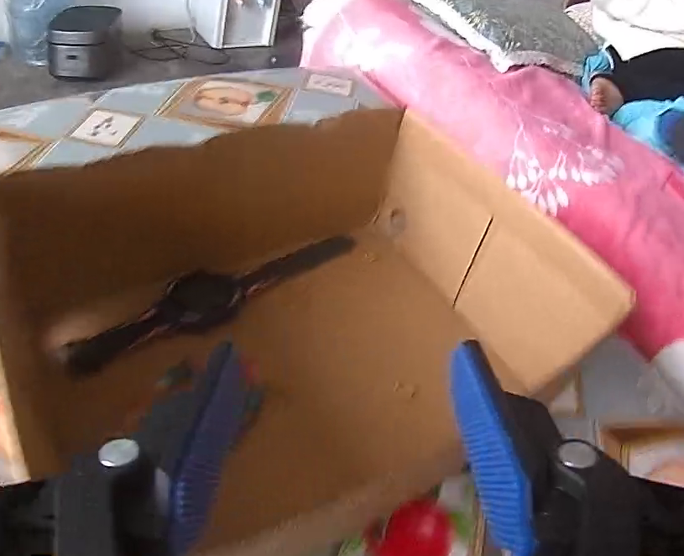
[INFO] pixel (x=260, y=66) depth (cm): 179.7
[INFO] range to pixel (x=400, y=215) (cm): 40.8
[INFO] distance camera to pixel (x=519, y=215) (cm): 30.8
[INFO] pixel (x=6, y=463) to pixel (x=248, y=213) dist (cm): 22.5
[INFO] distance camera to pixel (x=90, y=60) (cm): 139.5
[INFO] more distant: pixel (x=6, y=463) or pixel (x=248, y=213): pixel (x=248, y=213)
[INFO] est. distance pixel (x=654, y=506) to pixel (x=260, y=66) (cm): 194.6
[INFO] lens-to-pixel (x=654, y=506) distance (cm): 6.6
